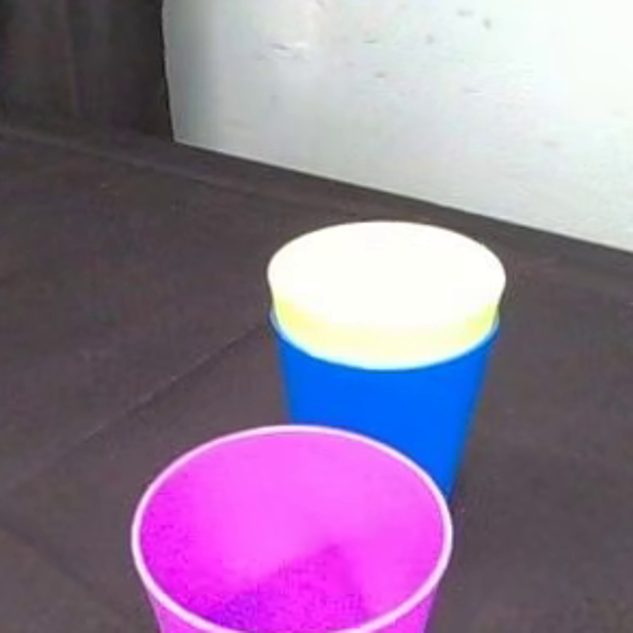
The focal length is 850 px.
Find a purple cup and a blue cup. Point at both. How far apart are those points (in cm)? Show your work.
Purple cup: pixel (292, 545), depth ≈ 21.0 cm
Blue cup: pixel (411, 409), depth ≈ 22.2 cm
Offset in the image plane ≈ 4.7 cm
Depth offset = 22.2 - 21.0 = 1.2 cm
Distance = sqrt(offset in the image plane^2 + depth offset^2) = sqrt(4.7^2 + 1.2^2) = 4.9 cm
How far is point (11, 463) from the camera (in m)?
0.32
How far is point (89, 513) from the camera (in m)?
0.30
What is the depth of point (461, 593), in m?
0.26
